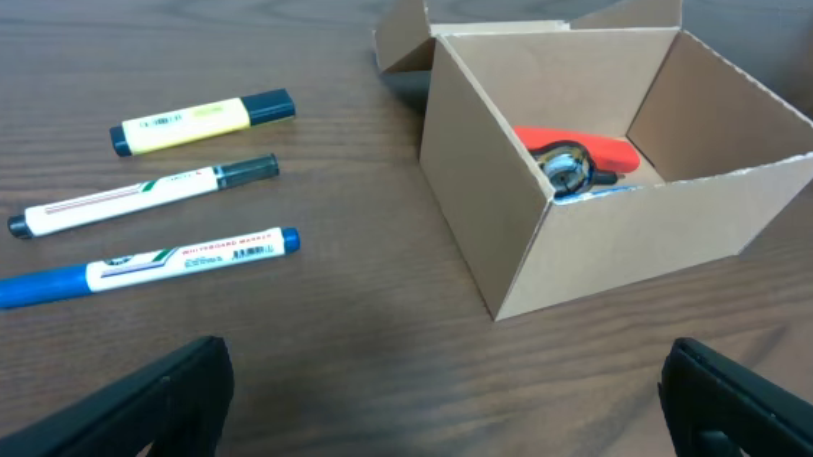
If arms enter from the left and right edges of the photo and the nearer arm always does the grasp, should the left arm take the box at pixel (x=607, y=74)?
no
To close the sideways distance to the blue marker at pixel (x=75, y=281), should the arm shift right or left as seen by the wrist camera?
left
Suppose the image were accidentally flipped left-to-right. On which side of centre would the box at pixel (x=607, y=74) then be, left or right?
left
